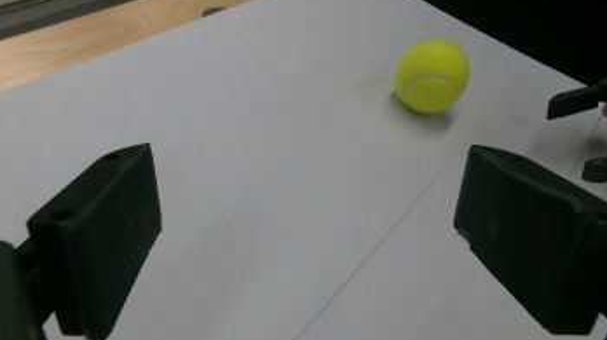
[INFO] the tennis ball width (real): 6.4 cm.
